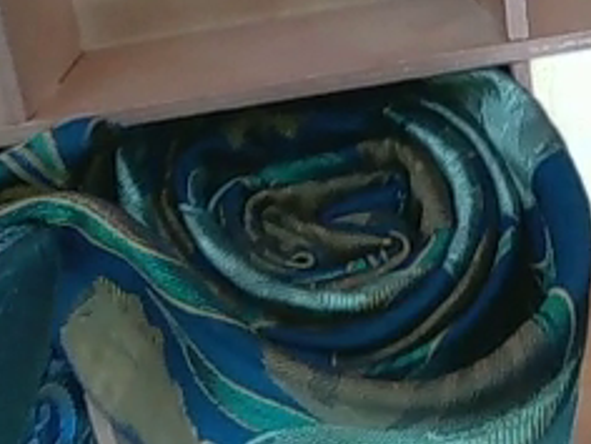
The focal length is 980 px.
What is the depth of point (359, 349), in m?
0.143
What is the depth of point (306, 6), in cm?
20.3
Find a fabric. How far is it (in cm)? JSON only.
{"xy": [329, 319], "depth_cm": 14.5}
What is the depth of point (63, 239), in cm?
15.3
